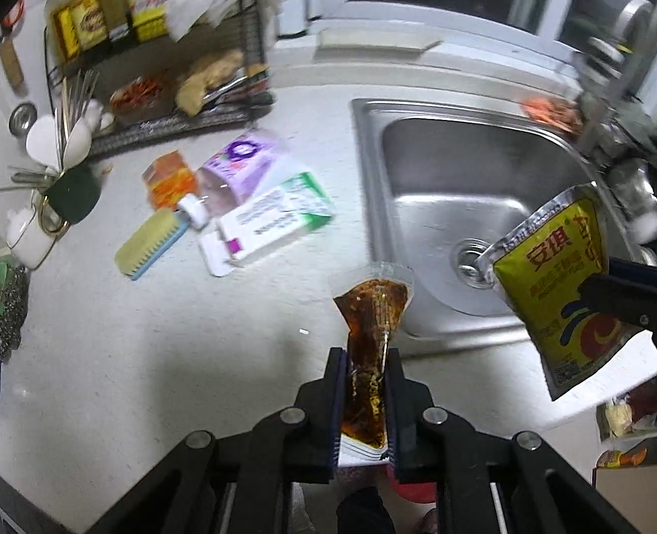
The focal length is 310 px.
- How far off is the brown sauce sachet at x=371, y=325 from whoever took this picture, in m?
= 0.107
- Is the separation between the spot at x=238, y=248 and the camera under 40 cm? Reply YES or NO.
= YES
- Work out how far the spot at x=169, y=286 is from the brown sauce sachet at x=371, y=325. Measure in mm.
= 262
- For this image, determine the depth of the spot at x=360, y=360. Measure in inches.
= 4.1
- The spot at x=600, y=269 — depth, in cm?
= 9.7
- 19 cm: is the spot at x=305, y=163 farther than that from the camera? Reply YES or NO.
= YES
